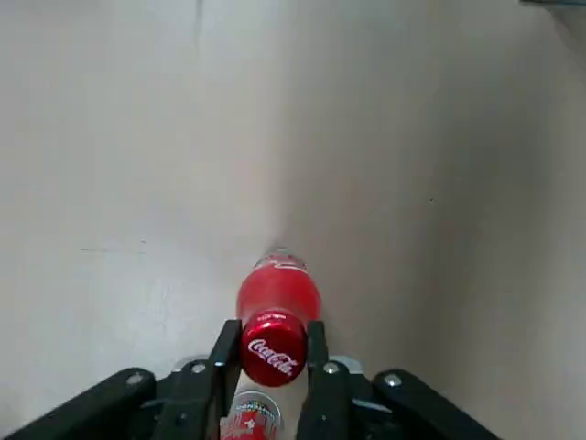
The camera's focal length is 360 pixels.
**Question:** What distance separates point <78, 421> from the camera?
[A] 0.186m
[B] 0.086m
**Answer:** B

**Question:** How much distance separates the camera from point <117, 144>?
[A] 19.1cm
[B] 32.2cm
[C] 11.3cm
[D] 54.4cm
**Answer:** B

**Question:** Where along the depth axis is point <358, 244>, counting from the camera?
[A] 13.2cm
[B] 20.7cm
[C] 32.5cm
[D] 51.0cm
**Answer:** C

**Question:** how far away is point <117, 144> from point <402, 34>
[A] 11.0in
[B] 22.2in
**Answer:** A

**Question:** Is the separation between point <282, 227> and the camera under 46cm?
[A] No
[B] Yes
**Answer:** B

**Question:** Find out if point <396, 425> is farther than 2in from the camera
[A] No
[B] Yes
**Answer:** B

